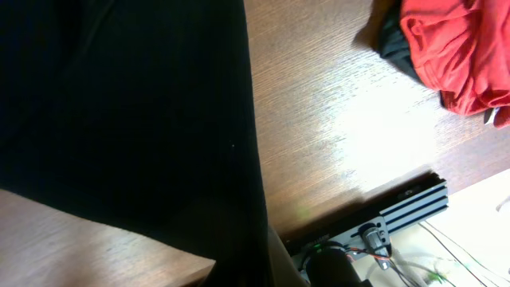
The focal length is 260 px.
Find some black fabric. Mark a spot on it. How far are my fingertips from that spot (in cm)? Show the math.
Where the fingertips would meet: at (252, 237), depth ≈ 9.5 cm
Black fabric: at (394, 51), depth ≈ 25.6 cm
Forward = object depth − fingertip depth = 25.6 − 9.5 = 16.1 cm
Right of the fingertips ≈ 14.1 cm
Down from the fingertips ≈ -12.6 cm
Total distance = √(forward² + right² + down²) = √(16.1² + 14.1² + (-12.6)²) = 24.8 cm
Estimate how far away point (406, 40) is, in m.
0.252
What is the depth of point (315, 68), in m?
0.278
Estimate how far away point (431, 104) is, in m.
0.320
